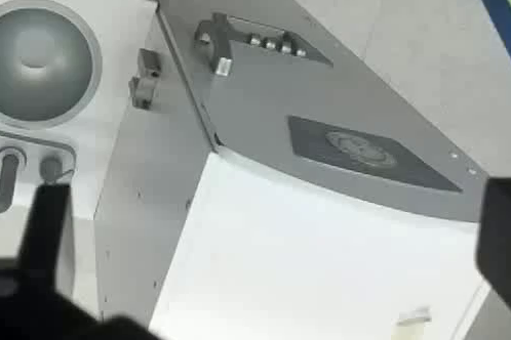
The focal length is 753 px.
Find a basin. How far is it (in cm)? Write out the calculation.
Pixel: (32, 62)
Endpoints: (31, 0), (31, 125)
Span in pixels = 125 - 0 = 125 px
Real span ≈ 15.2 cm
Distance from the camera = focal length · real span / span in pixels = 753 · 15.2 / 125 = 91.6 cm
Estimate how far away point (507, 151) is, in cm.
147.6
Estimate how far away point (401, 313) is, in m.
0.576
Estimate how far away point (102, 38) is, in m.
0.889
